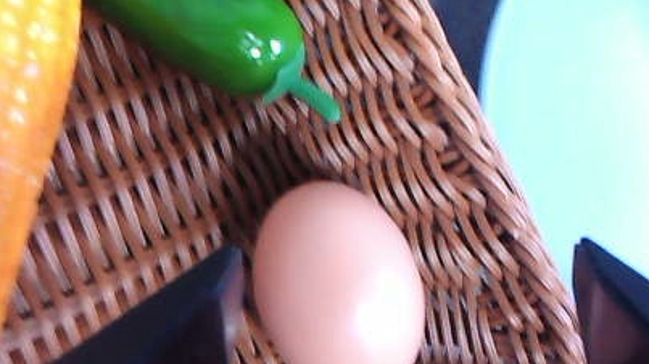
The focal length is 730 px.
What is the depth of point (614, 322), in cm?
10.4
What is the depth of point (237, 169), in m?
0.224
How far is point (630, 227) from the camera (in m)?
0.323
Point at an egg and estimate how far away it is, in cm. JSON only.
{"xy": [335, 277], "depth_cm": 19.0}
